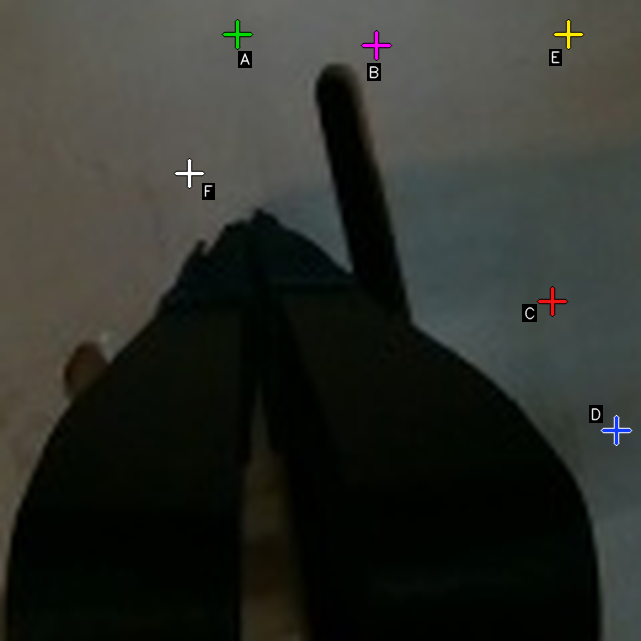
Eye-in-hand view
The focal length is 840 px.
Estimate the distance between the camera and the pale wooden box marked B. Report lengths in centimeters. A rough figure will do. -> Depth: 14 cm.
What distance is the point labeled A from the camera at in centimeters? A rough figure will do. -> Somewhere near 13 cm.
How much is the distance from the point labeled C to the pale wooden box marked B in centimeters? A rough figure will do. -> Estimated: 4 cm.
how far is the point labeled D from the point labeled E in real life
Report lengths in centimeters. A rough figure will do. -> 5 cm
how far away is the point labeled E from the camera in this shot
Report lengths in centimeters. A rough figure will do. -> The depth is 14 cm.
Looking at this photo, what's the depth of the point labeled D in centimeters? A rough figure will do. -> Approximately 15 cm.
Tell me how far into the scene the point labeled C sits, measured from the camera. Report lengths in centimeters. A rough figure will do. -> It's about 14 cm away.
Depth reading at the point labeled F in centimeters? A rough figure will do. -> Its depth is about 13 cm.
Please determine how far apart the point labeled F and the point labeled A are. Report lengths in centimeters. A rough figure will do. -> That's roughly 2 cm.
